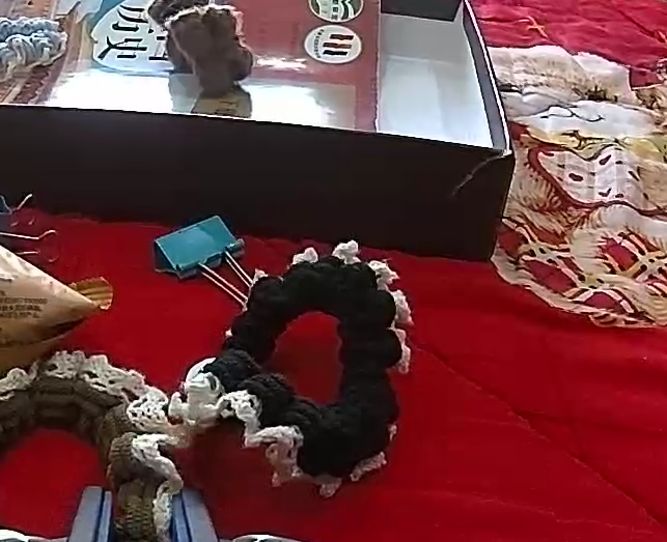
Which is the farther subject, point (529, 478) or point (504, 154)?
point (504, 154)

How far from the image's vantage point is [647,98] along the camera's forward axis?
16.49 inches

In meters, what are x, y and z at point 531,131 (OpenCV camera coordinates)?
(0.099, -0.068, 0.366)

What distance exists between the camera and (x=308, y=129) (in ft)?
0.795

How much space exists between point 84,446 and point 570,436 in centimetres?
12.6

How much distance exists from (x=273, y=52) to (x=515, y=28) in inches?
7.81

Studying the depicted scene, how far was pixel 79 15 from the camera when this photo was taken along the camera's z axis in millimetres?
404

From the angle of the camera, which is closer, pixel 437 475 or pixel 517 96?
pixel 437 475

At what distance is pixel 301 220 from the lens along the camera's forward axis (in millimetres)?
260

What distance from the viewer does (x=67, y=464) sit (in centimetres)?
17.0

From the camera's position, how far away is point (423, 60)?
41.3 centimetres

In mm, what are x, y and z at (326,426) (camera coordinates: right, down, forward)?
(-1, 33, 165)

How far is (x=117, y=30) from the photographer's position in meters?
0.397

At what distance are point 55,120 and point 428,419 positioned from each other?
0.157 m

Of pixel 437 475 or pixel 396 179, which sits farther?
pixel 396 179

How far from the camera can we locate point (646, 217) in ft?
0.975

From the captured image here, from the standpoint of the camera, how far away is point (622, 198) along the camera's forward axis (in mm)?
300

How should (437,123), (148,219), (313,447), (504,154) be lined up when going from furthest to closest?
(437,123) → (148,219) → (504,154) → (313,447)

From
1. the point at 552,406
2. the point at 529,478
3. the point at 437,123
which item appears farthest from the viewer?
the point at 437,123

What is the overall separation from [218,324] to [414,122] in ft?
0.555

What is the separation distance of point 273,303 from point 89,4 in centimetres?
28.7

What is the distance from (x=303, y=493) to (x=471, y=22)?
0.286 metres

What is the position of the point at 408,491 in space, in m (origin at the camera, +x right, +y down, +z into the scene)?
(0.019, 0.051, 0.178)
